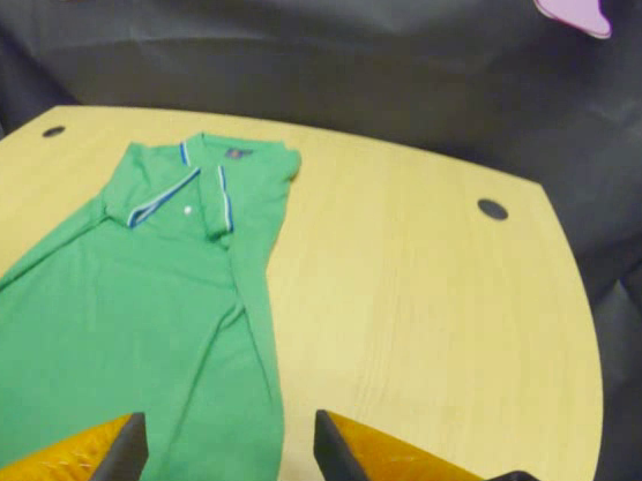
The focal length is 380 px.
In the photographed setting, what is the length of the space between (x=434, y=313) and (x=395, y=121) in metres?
0.424

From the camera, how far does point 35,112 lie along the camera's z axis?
697 millimetres

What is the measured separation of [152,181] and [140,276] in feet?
0.612

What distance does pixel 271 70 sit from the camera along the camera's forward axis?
604 mm

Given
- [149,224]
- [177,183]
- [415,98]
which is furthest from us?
[415,98]

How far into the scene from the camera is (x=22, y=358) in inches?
9.43

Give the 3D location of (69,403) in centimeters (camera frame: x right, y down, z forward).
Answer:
(-19.7, 15.3, 22.3)

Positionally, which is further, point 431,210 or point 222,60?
point 222,60

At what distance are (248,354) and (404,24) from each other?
579 millimetres

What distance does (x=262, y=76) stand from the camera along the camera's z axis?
0.615m

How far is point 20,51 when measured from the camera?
57.0 centimetres

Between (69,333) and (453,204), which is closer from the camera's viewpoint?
(69,333)

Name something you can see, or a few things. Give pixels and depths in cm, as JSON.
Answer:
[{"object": "wooden table", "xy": [433, 317], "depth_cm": 35.5}, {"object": "green polo shirt", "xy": [146, 317], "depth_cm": 30.4}]

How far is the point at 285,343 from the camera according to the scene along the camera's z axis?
311 millimetres

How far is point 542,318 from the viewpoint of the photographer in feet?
1.223

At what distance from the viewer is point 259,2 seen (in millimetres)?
506

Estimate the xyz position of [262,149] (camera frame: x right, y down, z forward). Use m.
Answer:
(-0.089, -0.168, 0.581)

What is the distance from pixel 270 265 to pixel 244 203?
4.55 inches
